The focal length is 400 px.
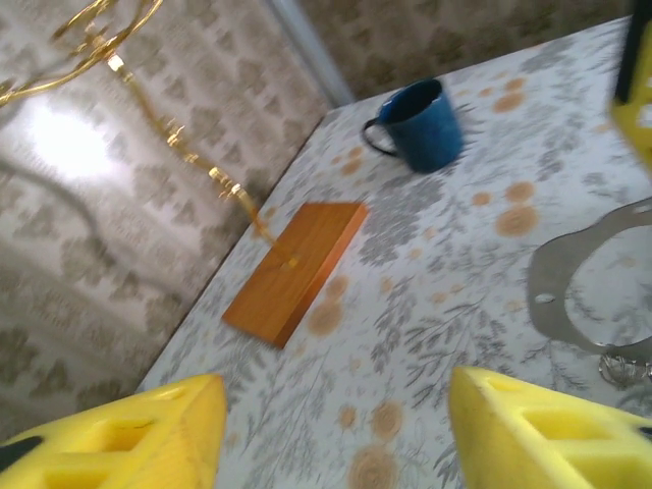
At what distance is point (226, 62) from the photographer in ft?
2.246

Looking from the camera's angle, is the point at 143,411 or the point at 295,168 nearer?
the point at 143,411

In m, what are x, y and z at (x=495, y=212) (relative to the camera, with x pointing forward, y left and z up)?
(0.403, -0.169, 0.033)

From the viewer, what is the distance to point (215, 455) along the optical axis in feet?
0.293

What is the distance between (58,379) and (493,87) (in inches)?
27.57

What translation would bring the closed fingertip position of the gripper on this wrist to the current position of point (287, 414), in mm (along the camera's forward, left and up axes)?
(287, 42, -128)

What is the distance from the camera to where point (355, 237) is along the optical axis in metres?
0.506

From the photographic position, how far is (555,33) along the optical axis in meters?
0.594

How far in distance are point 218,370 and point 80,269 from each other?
0.230 m

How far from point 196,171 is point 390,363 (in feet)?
1.489

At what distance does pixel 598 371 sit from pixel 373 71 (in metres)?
0.691

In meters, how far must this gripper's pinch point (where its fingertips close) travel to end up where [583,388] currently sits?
0.243

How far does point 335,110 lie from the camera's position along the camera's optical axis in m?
0.831

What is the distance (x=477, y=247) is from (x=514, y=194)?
7.4cm

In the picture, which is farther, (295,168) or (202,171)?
(295,168)

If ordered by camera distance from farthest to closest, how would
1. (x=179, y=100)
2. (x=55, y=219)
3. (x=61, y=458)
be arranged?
1. (x=179, y=100)
2. (x=55, y=219)
3. (x=61, y=458)

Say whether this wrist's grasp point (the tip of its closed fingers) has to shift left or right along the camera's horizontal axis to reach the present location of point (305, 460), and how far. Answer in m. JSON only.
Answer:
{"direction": "left", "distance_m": 0.023}

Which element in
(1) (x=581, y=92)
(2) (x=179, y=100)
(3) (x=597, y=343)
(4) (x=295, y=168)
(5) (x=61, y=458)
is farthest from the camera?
(4) (x=295, y=168)

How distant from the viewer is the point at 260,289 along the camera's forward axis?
514 mm

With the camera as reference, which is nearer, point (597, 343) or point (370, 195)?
point (597, 343)

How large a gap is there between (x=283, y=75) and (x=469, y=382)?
795mm

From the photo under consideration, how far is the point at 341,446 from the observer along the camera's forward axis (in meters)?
0.327

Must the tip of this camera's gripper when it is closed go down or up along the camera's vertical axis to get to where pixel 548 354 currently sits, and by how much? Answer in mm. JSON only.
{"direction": "down", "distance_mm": 45}

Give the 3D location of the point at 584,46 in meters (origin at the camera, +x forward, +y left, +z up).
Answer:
(0.505, -0.328, 0.256)

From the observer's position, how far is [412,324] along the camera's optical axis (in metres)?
0.370

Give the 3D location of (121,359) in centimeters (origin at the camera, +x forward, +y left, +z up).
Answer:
(55.3, 29.2, -16.0)

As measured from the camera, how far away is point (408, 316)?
37.9 centimetres
